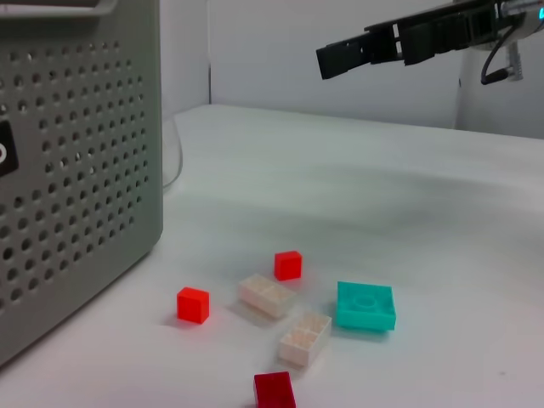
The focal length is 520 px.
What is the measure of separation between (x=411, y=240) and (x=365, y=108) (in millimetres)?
461

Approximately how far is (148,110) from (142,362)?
0.489ft

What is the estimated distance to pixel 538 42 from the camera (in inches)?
28.45

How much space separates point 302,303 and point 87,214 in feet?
0.433

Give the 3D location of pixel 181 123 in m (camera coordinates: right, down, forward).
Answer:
(-0.122, -0.120, 0.737)

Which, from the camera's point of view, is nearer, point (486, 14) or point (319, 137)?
point (486, 14)

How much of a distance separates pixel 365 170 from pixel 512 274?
23.2cm

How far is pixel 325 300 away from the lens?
313 millimetres

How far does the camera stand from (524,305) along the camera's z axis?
1.030 ft

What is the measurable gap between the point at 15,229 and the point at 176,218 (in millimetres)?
196

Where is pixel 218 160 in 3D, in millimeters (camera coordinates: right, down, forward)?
(-55, -53, 576)

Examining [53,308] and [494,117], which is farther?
[494,117]

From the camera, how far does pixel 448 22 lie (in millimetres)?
308

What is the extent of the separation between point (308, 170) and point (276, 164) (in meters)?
0.038

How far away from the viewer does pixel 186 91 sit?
816 mm

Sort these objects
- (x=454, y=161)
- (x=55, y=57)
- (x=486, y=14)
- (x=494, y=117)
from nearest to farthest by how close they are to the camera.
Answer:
(x=55, y=57), (x=486, y=14), (x=454, y=161), (x=494, y=117)

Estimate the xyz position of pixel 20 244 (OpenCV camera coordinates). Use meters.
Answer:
(-0.110, 0.016, 0.234)

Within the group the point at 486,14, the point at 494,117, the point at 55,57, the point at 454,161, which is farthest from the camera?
the point at 494,117

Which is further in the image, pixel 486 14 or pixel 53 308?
pixel 486 14

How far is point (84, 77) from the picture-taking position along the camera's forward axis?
257mm

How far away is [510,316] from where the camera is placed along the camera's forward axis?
303 millimetres

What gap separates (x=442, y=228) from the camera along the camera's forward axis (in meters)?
0.420

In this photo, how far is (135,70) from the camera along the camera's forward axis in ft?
0.974
